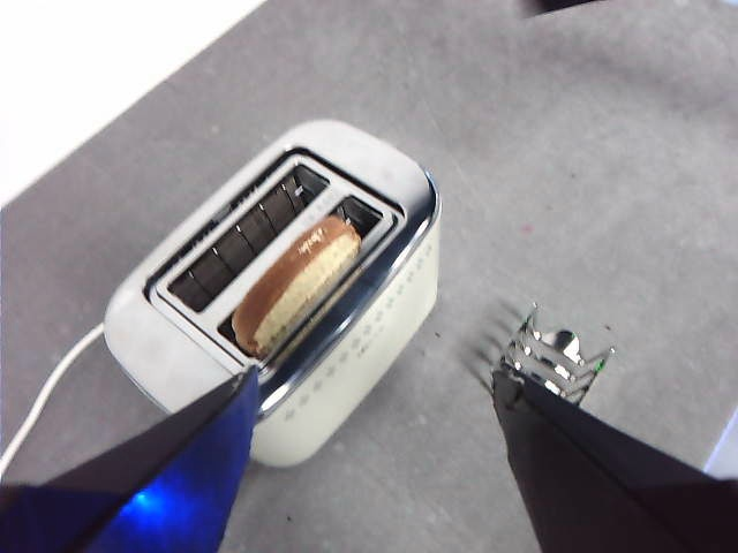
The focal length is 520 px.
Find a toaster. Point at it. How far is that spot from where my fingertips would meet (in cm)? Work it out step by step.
Where the fingertips would meet: pixel (377, 382), depth ≈ 13.3 cm
Toaster: pixel (345, 379), depth ≈ 40.5 cm
Ahead = object depth - fingertip depth = 40.5 - 13.3 = 27.2 cm
Right of the fingertips ≈ -2.5 cm
Down from the fingertips ≈ 5.3 cm
Straight-line distance = √(ahead² + right² + down²) = √(27.2² + (-2.5)² + 5.3²) = 27.8 cm
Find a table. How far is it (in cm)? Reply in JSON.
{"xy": [600, 173], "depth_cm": 60.0}
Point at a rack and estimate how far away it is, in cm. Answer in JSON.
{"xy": [555, 358], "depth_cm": 50.3}
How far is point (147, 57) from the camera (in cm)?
69.9
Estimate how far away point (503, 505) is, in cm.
45.3
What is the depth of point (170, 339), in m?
0.353
